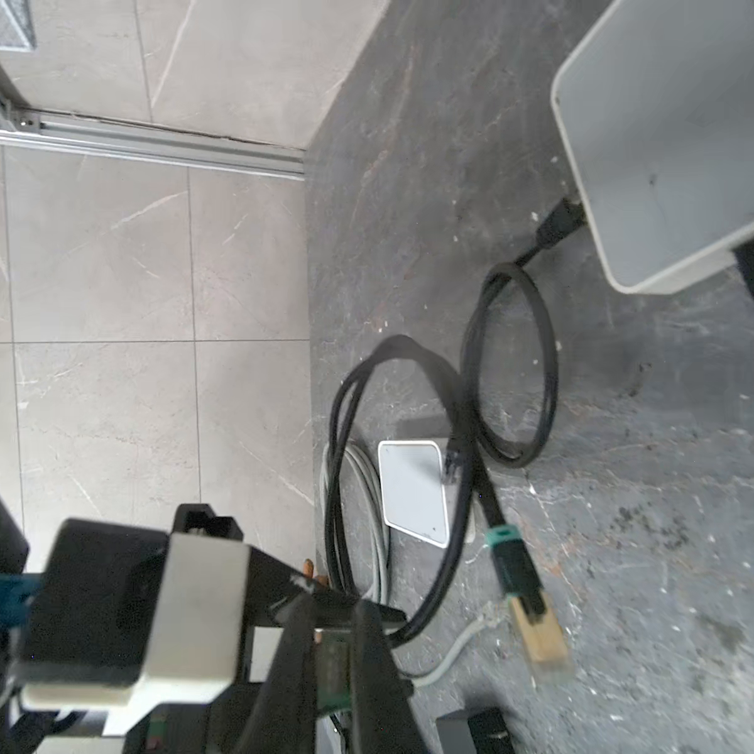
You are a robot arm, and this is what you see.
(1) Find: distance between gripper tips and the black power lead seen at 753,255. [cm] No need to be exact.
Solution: roughly 16 centimetres
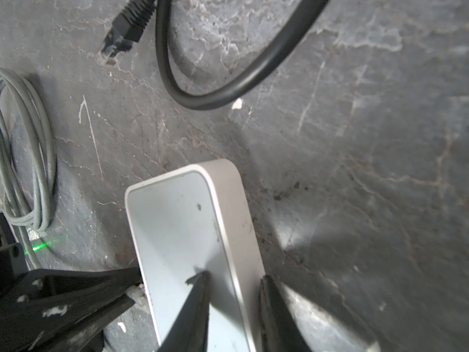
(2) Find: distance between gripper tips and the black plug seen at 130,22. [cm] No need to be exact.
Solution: roughly 13 centimetres
